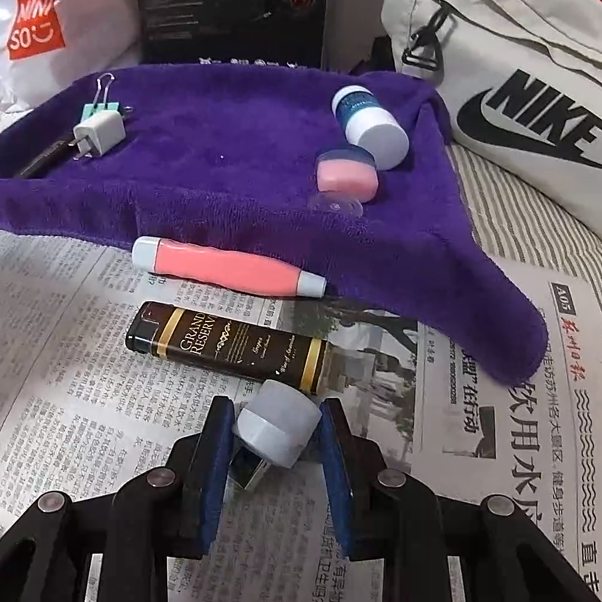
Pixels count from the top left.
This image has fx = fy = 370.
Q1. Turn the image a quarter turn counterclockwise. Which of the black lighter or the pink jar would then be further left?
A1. the pink jar

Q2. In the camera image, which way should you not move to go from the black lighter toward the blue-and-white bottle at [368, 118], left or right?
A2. left

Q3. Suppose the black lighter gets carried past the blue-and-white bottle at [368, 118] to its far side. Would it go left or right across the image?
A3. right

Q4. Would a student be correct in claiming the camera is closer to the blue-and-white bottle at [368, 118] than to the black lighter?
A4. no

